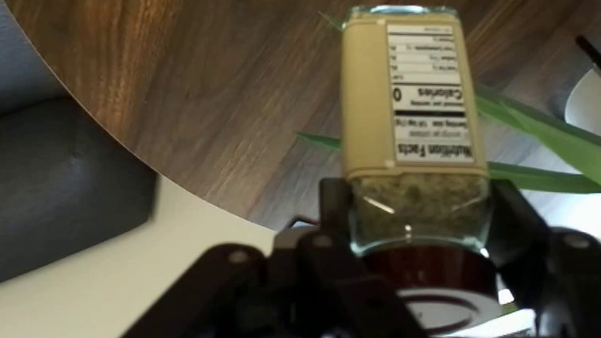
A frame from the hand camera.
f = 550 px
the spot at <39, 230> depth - 115.3 centimetres
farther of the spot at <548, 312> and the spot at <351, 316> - The spot at <548, 312>
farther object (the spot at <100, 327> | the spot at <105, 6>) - The spot at <100, 327>
